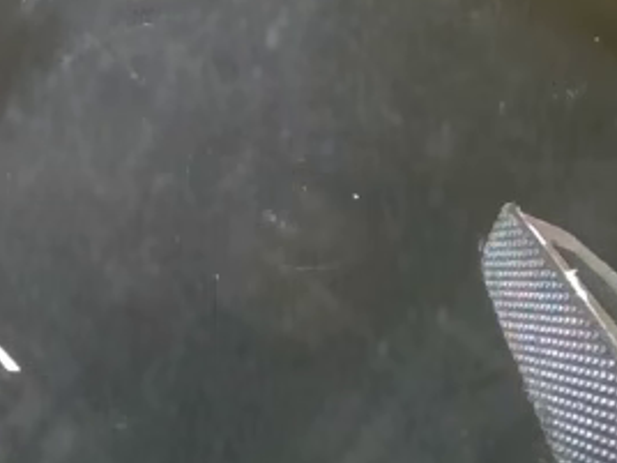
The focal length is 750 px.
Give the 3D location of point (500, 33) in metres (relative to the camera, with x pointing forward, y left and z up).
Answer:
(0.287, -0.066, 0.070)

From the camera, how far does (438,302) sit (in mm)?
275

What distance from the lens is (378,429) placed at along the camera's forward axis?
0.893ft

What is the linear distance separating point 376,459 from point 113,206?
5.72 inches

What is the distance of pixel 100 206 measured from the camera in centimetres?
31.1

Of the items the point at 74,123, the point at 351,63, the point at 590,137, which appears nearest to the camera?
the point at 590,137

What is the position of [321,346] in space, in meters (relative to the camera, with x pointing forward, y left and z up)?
(0.282, -0.004, -0.043)

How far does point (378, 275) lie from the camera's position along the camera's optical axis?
28.2 centimetres

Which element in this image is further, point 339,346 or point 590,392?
point 339,346

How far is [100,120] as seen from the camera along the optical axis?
0.318 m

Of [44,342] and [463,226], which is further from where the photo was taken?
[44,342]

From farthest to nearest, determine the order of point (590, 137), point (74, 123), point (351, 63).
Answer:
point (74, 123)
point (351, 63)
point (590, 137)

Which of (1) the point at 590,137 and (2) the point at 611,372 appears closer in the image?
(2) the point at 611,372

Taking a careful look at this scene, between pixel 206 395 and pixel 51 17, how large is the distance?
0.610 feet

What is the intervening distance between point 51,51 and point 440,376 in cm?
21.7

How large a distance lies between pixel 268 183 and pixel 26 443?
15.1 centimetres

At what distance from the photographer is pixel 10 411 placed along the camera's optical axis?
306 millimetres

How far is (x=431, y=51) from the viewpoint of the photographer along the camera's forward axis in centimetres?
29.1

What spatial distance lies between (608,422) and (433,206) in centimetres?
18.0

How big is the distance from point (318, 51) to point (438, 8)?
0.046 metres

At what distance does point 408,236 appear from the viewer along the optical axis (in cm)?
28.2

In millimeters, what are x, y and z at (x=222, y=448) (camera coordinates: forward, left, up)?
(283, 33, -83)

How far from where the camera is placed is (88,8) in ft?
1.079
